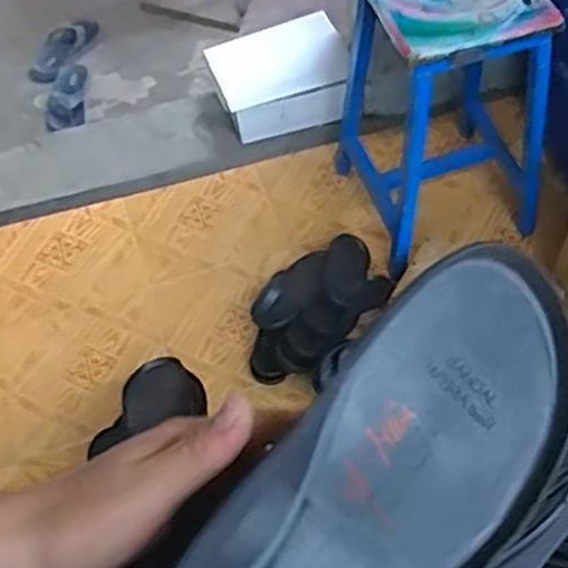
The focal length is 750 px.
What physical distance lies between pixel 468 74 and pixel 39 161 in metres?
0.944

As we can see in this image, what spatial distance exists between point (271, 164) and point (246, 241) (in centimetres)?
20.2

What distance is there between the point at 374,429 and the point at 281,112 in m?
1.478

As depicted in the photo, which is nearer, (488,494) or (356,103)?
(488,494)

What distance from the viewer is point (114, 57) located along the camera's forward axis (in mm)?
2119

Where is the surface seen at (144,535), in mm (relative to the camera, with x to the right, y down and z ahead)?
(-55, 100, 295)

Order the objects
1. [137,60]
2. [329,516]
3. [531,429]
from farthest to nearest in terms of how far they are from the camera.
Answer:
[137,60]
[531,429]
[329,516]

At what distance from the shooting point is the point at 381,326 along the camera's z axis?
31.3 cm

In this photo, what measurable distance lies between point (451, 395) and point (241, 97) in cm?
147.0

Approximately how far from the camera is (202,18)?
2291mm

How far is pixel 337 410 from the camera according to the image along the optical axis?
0.983 feet

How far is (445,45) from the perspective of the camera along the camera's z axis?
1177mm

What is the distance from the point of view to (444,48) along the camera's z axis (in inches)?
46.06

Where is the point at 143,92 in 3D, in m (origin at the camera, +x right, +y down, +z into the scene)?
(-0.356, -0.491, 2.104)

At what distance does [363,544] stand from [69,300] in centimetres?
131.2

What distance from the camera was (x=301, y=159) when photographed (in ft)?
5.646

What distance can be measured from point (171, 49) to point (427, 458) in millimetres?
2002

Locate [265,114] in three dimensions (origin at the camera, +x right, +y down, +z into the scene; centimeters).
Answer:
(-3.4, -36.4, 171.6)

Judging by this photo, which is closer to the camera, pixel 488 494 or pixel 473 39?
pixel 488 494

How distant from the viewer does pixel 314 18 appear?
1.763 meters

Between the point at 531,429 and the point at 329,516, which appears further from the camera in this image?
the point at 531,429

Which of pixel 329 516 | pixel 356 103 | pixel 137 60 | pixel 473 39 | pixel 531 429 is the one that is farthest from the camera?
pixel 137 60

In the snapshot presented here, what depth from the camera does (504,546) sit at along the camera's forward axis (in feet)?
0.928
